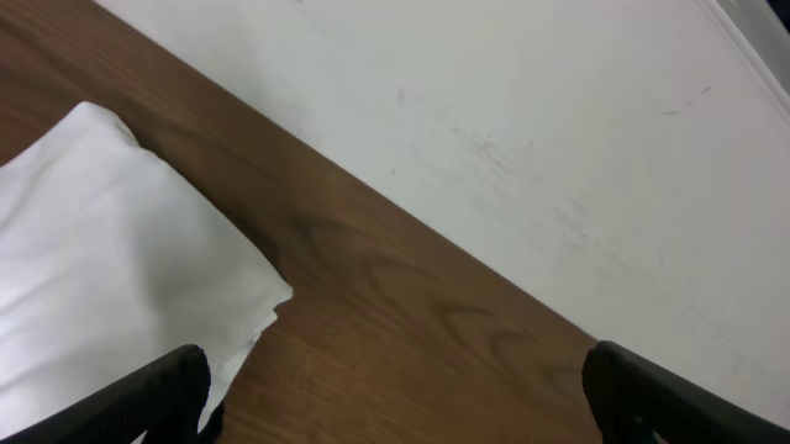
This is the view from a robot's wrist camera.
Prompt: The cloth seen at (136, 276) closer than 50 centimeters to the fingertips? (Y/N)
Response: Y

